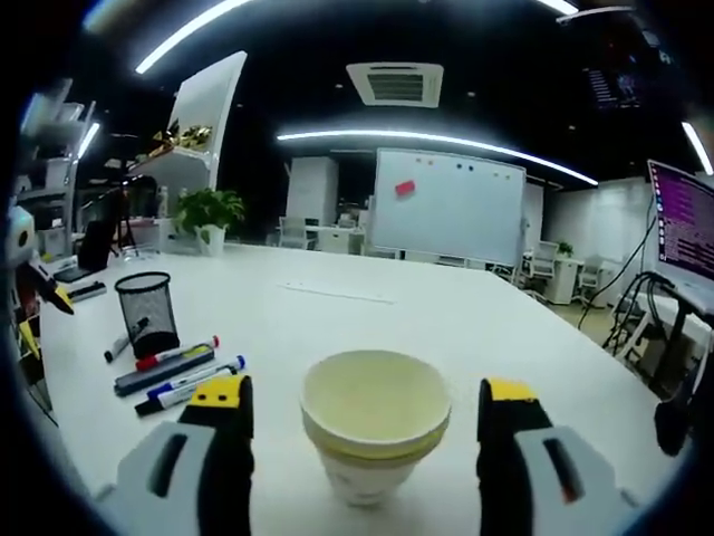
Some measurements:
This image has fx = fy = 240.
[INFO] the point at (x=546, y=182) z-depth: 162.0 inches
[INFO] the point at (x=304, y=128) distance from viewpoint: 137.1 inches
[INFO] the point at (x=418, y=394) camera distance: 3.9 inches
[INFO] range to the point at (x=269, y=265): 31.4 inches
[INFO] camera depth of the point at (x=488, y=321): 17.3 inches
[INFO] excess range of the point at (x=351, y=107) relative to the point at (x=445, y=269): 69.0 inches
